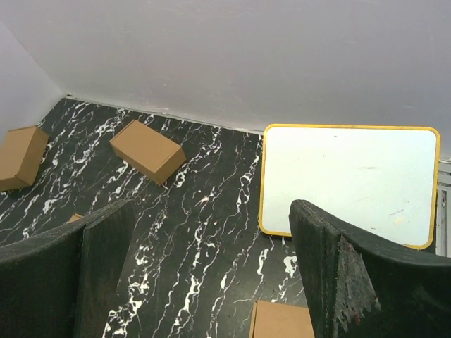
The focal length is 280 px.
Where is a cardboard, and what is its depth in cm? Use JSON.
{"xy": [273, 320], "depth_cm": 44.9}
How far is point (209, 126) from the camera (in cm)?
75.3
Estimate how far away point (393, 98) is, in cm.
52.6
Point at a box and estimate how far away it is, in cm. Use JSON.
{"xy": [149, 151], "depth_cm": 67.1}
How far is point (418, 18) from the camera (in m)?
0.41
